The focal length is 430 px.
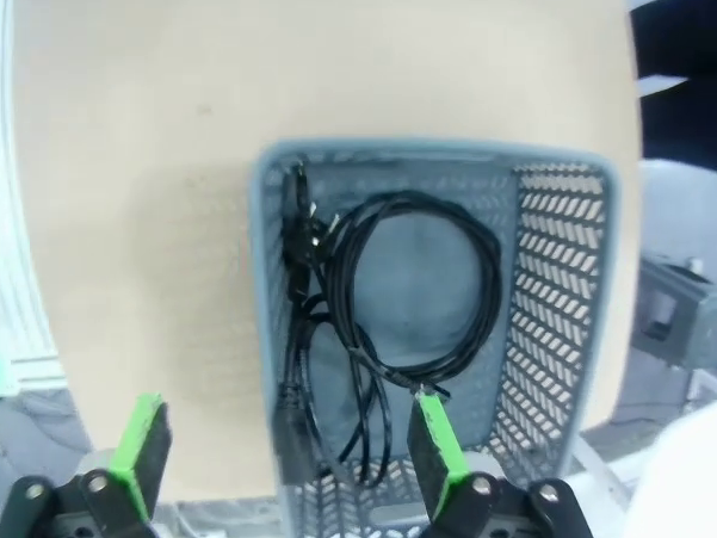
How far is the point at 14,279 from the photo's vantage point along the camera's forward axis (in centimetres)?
45.7

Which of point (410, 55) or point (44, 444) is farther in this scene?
point (44, 444)

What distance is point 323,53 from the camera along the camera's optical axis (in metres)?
0.313

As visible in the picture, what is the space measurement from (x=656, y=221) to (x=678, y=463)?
114.8 centimetres

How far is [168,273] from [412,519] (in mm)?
292

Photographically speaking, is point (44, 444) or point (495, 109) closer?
point (495, 109)

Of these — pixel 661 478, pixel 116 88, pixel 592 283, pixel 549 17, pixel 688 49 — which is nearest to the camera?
pixel 592 283

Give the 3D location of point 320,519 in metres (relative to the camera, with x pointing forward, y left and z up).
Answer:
(0.326, 0.032, -0.212)

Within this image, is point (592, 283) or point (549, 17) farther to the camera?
point (549, 17)

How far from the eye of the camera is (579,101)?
348 millimetres

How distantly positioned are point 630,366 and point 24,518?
189.5 centimetres

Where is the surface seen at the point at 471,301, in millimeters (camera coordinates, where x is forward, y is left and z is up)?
(379, -101, -28)

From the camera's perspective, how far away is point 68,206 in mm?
314

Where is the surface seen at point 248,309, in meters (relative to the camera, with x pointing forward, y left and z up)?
(0.357, 0.092, -0.034)

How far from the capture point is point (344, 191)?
0.340 m

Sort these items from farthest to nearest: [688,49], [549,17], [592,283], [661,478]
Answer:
[688,49] → [661,478] → [549,17] → [592,283]

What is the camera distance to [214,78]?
0.307 metres

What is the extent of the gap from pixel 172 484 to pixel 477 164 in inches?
17.15

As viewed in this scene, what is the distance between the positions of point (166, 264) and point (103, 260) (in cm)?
6.0

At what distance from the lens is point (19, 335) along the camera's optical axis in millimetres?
475

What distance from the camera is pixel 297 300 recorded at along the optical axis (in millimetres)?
301

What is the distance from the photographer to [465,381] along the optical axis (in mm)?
398

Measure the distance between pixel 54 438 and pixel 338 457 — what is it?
1556 millimetres
